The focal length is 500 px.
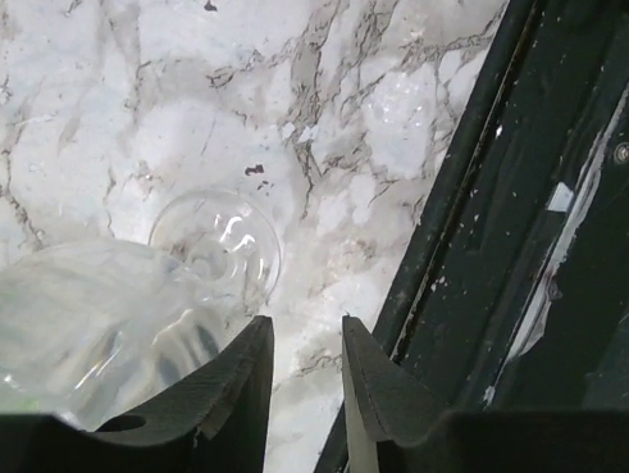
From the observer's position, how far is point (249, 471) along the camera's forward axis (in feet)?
0.341

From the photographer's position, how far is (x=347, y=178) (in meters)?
0.269

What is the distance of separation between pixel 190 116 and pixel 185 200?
4.2cm

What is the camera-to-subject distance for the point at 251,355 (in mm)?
110

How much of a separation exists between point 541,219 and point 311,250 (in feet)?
0.438

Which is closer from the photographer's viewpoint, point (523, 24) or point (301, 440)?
point (523, 24)

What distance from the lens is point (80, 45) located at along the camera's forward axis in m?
0.242

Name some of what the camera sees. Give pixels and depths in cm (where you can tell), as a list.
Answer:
- wine glass [71,323]
- marble table [301,77]: 25.7 cm

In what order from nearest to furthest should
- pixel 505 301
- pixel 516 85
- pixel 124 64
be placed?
pixel 124 64 < pixel 516 85 < pixel 505 301

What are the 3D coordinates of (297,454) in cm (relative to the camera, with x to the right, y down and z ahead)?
(-1.0, 13.1, 29.5)

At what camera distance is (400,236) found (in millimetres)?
278

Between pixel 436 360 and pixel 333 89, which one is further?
pixel 436 360

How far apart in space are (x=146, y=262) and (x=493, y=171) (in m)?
0.194

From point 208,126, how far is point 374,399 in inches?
7.90

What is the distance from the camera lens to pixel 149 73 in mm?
248

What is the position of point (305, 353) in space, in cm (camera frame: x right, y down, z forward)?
(-0.5, 6.7, 28.4)

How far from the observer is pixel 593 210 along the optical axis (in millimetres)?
285

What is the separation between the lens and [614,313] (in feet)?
0.981
